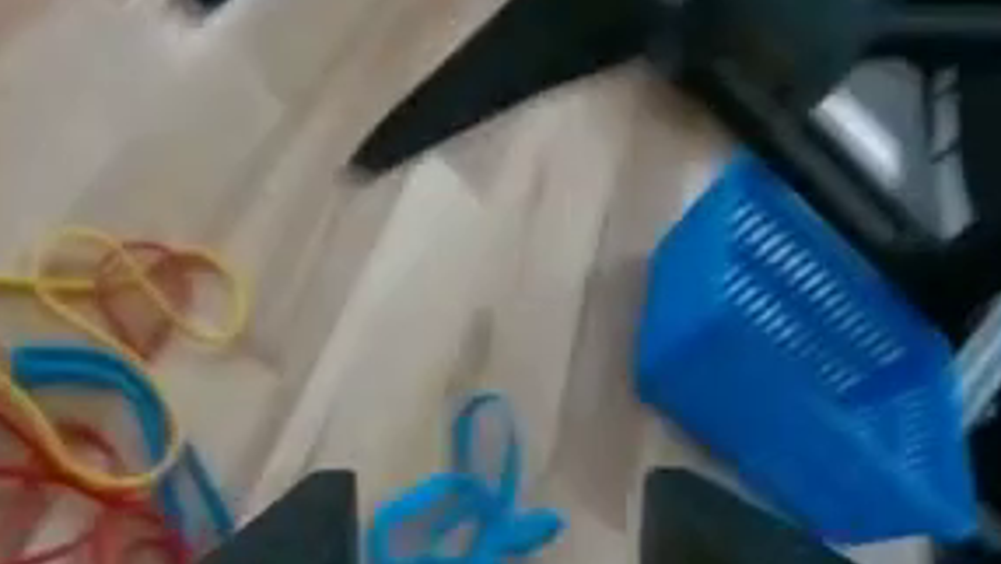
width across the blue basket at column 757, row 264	16.9cm.
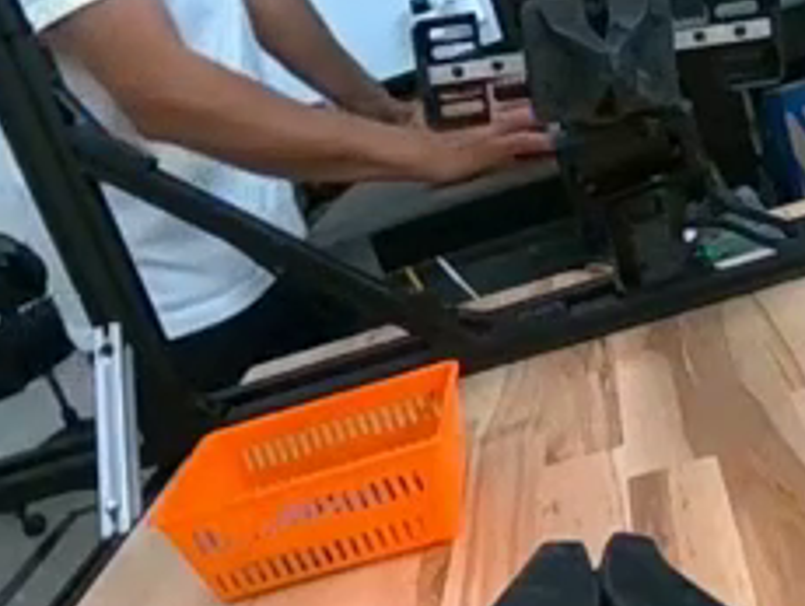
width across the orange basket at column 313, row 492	14.9cm.
